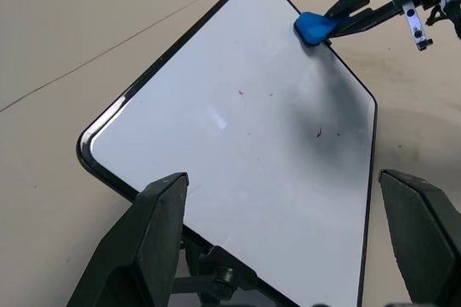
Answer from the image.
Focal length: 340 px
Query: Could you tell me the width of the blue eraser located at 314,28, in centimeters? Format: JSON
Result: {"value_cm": 3.5}
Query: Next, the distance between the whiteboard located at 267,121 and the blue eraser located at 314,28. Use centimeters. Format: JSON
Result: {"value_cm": 13.4}
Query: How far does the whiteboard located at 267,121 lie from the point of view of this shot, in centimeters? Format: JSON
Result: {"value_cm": 24.3}
